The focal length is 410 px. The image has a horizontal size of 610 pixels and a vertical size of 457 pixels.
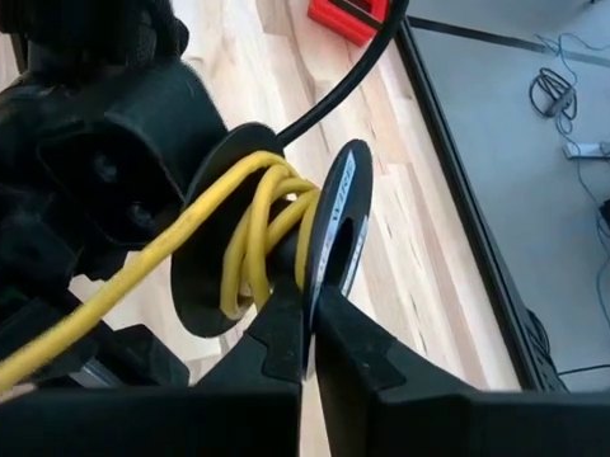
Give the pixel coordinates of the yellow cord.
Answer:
(256, 235)

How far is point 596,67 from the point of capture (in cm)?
277.9

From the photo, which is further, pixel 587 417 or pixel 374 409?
pixel 374 409

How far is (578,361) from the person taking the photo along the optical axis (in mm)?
1799

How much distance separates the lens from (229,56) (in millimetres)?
481

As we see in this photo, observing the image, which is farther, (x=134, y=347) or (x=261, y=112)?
(x=261, y=112)

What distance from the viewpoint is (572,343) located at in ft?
5.965

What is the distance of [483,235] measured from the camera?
0.557 meters

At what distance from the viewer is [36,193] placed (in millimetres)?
116

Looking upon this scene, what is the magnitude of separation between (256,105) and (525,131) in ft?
6.883

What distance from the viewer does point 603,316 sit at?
196.5cm

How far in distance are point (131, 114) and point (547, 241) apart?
85.73 inches

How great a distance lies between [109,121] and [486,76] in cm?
241.2

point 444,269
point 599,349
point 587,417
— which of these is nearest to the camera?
point 587,417

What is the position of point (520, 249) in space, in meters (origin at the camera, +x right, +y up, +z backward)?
(0.925, -0.091, -1.866)

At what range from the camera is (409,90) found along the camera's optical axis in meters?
0.611

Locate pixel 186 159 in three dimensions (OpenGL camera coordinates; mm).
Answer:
(-37, 21, -124)

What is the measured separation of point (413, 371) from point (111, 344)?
123mm
